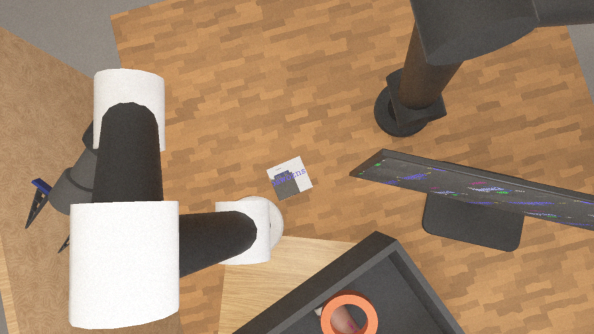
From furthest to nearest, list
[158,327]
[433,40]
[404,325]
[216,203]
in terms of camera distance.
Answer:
[158,327]
[404,325]
[216,203]
[433,40]

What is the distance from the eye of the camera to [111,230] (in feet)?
1.155

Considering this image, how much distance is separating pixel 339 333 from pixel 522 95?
67.9 centimetres

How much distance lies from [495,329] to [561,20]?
0.725 meters

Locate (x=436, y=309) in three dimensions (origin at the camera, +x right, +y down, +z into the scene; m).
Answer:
(0.249, 0.255, 0.707)

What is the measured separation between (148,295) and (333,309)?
0.508m

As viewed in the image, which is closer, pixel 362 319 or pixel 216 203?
pixel 216 203

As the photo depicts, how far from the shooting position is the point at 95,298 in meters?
0.347

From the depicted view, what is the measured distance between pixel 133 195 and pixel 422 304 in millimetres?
702

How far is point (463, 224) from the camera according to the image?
35.09 inches

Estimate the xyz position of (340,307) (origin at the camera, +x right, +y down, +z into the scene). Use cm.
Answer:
(9.2, 29.7, 83.9)

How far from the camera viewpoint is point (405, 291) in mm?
888

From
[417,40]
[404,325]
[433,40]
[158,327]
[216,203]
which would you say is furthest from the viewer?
[158,327]

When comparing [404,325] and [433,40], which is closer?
[433,40]

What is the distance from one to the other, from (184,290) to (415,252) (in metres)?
0.533

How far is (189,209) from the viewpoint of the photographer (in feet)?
3.024

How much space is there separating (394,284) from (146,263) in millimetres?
660

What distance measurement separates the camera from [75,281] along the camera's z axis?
0.357 metres

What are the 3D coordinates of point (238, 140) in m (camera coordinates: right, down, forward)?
(-0.138, -0.062, 0.933)

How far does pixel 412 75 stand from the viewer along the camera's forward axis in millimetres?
567

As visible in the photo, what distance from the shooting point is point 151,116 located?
57.1cm

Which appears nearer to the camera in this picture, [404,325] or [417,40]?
[417,40]

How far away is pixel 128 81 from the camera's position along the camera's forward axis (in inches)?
22.27
